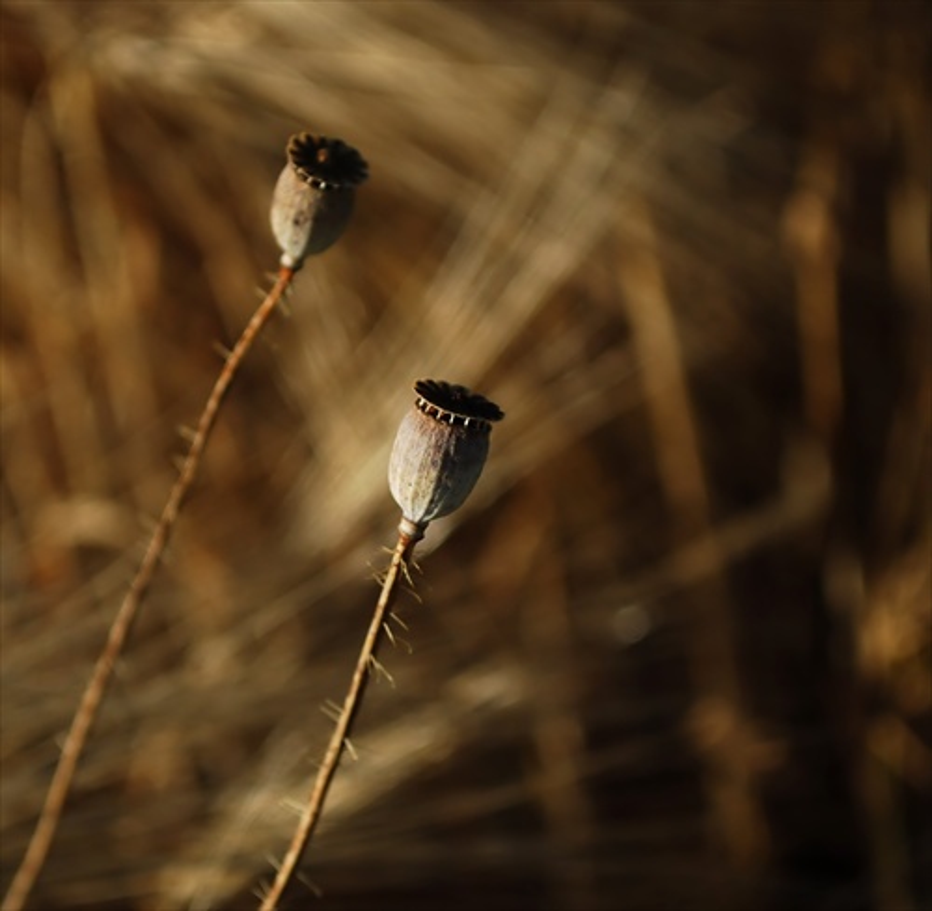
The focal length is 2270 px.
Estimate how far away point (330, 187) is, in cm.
26.5
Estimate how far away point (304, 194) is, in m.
0.268
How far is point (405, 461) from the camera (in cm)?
24.4
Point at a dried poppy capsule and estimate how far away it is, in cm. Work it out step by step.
Location: (438, 451)
Edge pixels: (407, 535), (463, 386)
Size in the image = √((463 − 407)² + (535 − 386)²) = 159 px
Physical size ≈ 1.7 cm
Depth = focal length × physical size ÷ size in the image = 2270 × 1.7 ÷ 159 = 24.3 cm
